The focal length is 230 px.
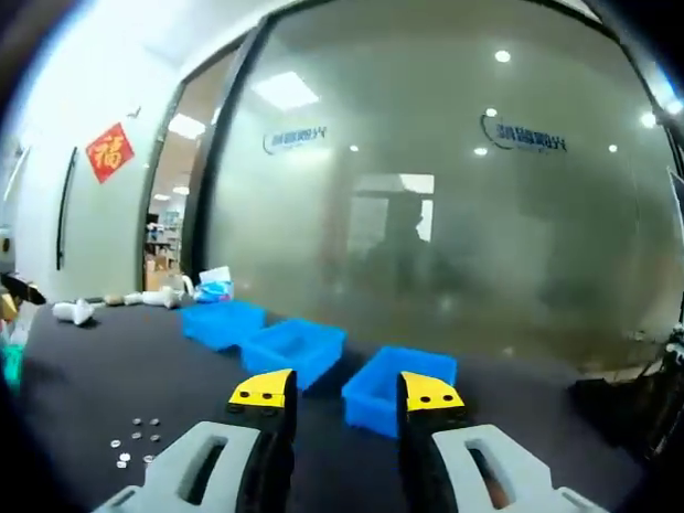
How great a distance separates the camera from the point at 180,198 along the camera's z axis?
129.2cm

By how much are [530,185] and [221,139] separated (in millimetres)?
1071

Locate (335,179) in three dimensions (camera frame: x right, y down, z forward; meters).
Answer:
(-0.016, -0.197, 0.575)

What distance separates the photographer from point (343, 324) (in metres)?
0.563

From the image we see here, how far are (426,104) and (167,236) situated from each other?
1.856 meters

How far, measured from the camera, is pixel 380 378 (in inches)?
12.22

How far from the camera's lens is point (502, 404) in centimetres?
23.3

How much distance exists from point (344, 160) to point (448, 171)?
0.259 meters

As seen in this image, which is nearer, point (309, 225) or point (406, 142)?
point (406, 142)

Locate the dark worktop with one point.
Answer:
(84,367)

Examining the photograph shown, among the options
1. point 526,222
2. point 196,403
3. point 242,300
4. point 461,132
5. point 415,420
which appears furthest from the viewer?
point 242,300

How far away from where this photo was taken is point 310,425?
0.215 metres

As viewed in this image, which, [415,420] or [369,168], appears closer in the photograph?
[415,420]

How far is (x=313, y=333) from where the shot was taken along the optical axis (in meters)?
0.424

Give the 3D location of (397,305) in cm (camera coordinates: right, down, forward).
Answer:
(12.5, 10.9, 50.7)

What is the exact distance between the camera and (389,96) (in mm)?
513

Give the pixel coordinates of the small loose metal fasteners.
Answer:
[135, 437]

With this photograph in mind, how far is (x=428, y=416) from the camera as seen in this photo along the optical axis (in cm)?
6.4

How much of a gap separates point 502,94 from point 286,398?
2.336 ft
